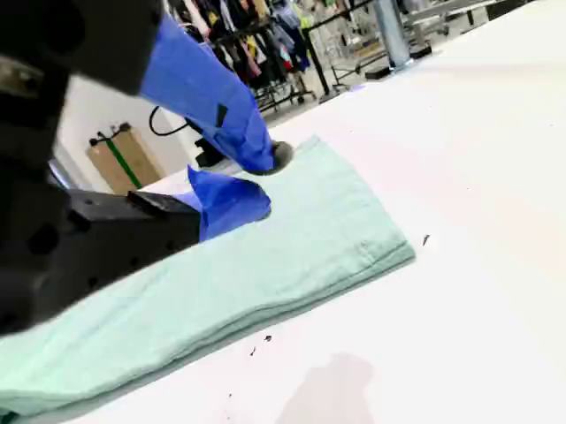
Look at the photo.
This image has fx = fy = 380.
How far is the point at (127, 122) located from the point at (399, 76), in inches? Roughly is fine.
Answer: 74
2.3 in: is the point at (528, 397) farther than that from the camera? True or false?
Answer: True.
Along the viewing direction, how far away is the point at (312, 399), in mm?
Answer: 100
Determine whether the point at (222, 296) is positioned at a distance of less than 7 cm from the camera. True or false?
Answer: False.
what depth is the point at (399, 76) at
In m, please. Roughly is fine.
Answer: 0.52
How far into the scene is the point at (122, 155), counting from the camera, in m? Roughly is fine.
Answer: 2.05
